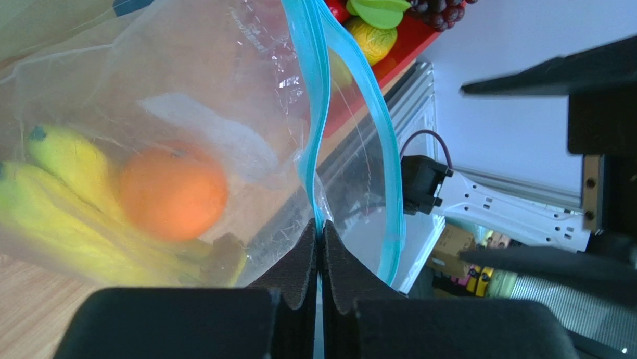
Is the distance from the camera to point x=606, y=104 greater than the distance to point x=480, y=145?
no
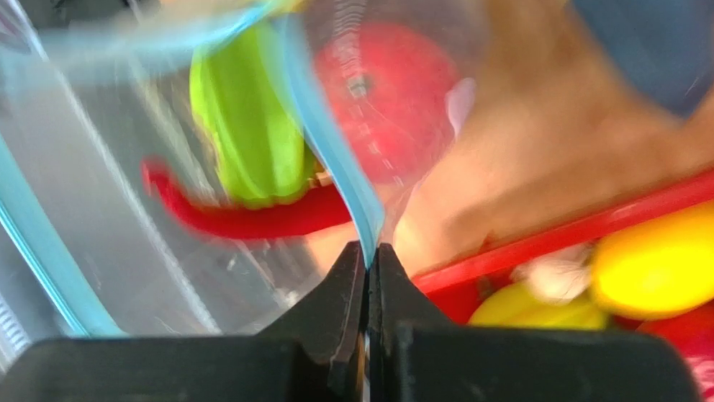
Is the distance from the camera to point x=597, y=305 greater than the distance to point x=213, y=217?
yes
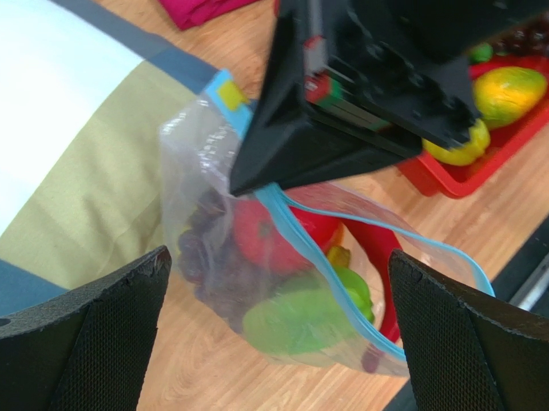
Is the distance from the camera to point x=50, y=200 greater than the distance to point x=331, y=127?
yes
